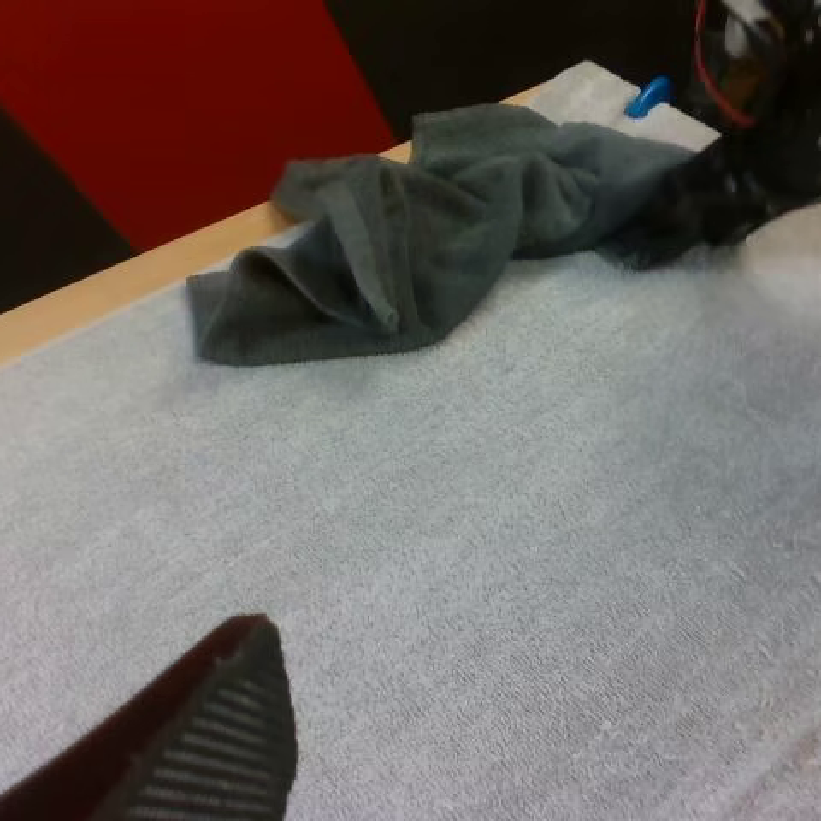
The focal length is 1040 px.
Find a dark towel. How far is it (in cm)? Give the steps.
Pixel: (407, 243)
Edge pixels: (194, 313), (664, 144)
Size in pixels = √((664 - 194)² + (313 - 144)²) = 499 px
Real size ≈ 28.8 cm
Depth = focal length × real size / size in pixels = 1040 × 28.8 / 499 = 60.0 cm
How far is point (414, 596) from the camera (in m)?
0.445
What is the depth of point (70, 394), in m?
0.522
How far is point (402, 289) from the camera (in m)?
0.568
